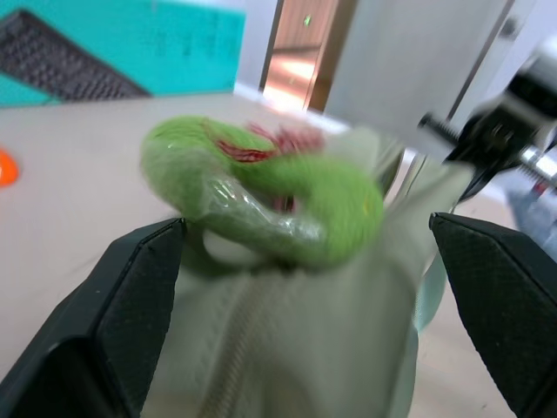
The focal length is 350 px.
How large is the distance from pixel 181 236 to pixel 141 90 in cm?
59.5

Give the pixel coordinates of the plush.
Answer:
(262,204)

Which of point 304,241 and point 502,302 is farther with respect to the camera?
point 304,241

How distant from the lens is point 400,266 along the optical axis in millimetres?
115

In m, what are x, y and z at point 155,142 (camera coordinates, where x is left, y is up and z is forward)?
(0.036, 0.020, 0.099)

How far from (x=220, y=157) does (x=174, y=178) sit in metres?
0.01

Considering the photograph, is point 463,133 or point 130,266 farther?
point 463,133

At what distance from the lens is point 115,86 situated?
0.56 metres

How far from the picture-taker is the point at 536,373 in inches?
2.51

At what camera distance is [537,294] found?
0.06m

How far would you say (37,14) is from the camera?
43.6cm

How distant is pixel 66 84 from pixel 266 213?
21.19 inches

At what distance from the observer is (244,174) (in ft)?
0.36

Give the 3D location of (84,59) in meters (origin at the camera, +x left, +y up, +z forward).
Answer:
(0.291, 0.225, 0.503)

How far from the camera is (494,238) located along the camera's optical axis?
0.252 feet

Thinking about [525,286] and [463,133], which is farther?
[463,133]

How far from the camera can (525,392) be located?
65 millimetres

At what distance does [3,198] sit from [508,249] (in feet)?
1.28
